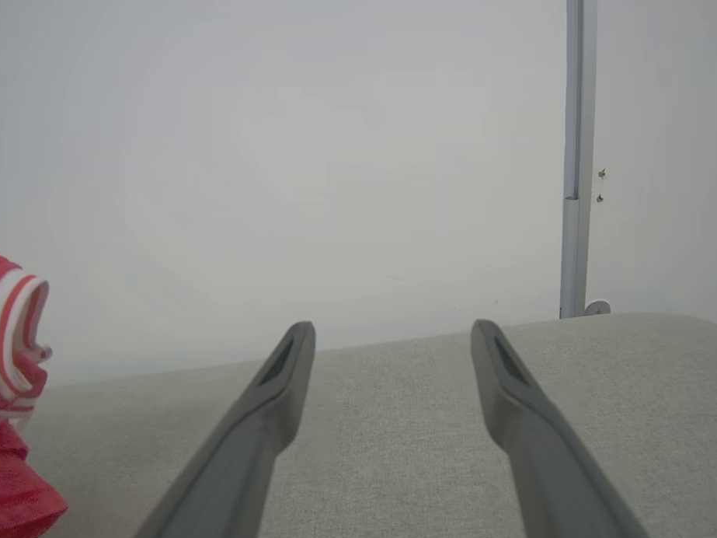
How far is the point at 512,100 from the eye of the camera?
18.83 inches

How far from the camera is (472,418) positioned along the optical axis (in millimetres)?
314

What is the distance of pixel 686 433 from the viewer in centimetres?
26.0

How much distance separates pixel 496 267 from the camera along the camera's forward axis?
57.1cm

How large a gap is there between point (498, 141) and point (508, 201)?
85mm

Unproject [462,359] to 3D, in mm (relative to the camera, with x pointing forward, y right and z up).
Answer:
(394, 109, -95)

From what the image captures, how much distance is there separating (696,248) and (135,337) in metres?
0.938

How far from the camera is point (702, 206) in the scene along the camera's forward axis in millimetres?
572

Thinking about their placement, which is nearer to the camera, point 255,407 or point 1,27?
point 255,407

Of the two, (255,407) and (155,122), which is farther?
(155,122)

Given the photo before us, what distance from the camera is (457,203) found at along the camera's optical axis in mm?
536

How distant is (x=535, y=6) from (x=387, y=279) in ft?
1.316

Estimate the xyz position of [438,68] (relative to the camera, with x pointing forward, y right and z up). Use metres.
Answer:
(0.472, 0.100, 0.251)

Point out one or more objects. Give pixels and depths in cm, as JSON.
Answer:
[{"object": "pale wall", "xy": [277, 142], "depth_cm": 51.2}]

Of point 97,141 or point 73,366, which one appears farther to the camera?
point 73,366

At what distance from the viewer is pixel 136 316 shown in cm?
61.8

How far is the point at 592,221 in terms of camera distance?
0.592m

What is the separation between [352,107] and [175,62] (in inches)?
8.75
